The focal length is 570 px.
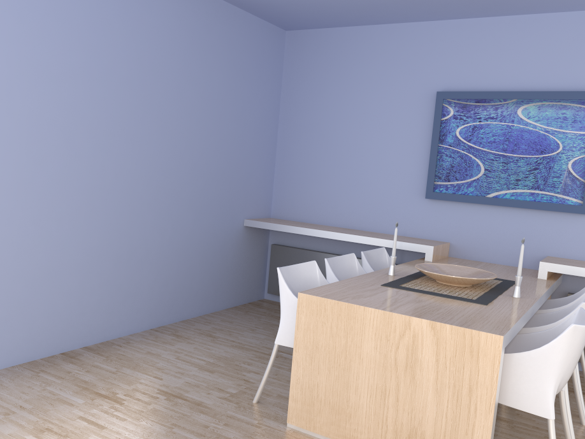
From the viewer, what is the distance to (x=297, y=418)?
2914mm

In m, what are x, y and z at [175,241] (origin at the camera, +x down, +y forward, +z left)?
(0.18, 4.56, 0.95)

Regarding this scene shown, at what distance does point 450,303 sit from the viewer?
2.94m

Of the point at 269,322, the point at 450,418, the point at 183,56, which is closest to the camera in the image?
the point at 450,418

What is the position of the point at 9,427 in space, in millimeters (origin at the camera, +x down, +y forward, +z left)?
(997, 2674, 1357)

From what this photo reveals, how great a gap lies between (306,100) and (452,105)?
144cm

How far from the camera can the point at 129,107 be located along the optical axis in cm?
400

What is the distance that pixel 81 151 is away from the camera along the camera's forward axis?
369 centimetres

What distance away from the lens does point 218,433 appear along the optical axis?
2.80m

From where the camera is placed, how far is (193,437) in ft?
8.99

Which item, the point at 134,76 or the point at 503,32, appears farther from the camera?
the point at 503,32

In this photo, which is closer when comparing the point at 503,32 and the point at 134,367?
the point at 134,367

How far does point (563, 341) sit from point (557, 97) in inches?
99.3

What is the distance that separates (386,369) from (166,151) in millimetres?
2529

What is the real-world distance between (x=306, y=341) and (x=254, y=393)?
2.28ft

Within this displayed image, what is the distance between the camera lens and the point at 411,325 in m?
2.59

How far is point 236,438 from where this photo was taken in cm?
277

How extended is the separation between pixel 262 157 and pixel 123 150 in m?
1.76

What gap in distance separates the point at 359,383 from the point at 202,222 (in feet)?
8.17

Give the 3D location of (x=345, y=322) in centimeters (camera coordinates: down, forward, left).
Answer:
(50, 276, -26)

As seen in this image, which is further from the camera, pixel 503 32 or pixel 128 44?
pixel 503 32

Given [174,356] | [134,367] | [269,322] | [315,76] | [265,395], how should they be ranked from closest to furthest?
[265,395] → [134,367] → [174,356] → [269,322] → [315,76]

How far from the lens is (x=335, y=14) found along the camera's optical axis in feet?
16.1
